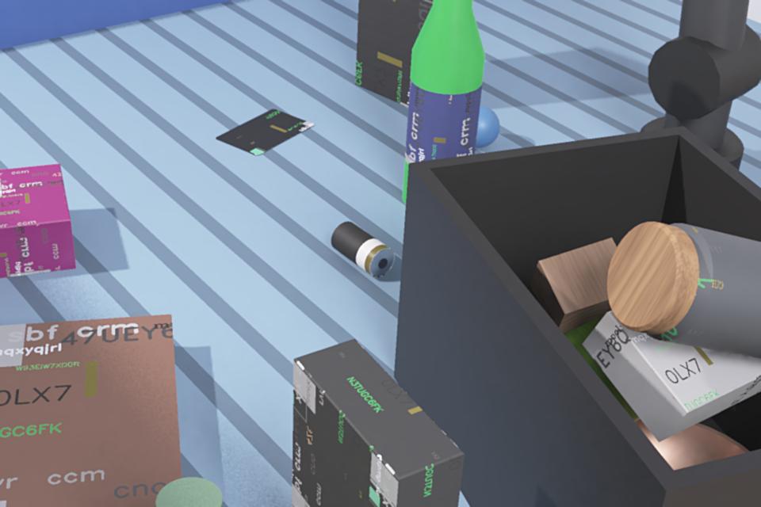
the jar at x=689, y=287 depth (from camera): 584 mm
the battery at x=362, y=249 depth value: 916 mm
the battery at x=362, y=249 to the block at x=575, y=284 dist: 266 mm
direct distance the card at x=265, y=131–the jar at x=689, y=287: 615 mm
